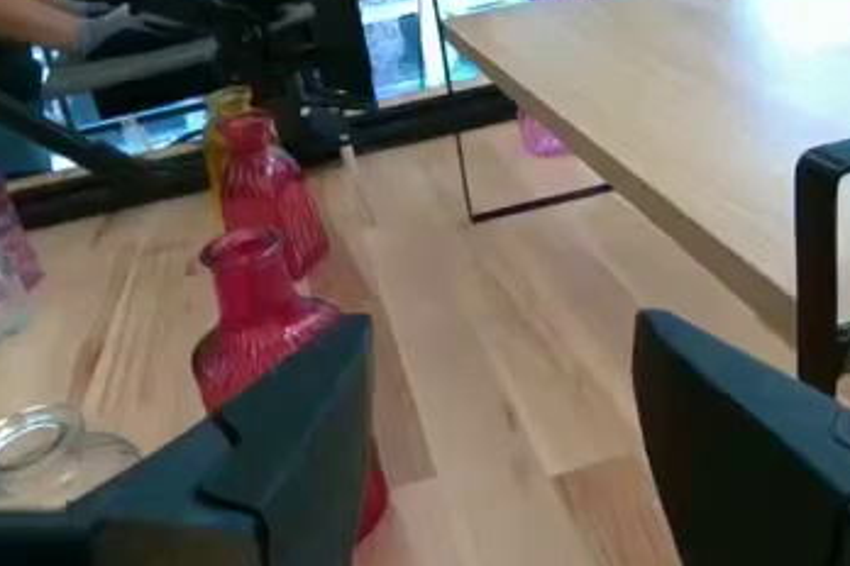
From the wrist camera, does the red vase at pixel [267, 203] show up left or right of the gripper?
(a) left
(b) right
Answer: a
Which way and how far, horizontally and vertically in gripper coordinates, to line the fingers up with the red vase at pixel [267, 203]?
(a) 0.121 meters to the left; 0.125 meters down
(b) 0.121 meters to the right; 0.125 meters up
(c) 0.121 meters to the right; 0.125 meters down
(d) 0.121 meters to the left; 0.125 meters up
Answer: a
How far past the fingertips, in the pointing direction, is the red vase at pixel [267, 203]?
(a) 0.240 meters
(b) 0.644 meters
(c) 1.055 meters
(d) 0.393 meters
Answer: d
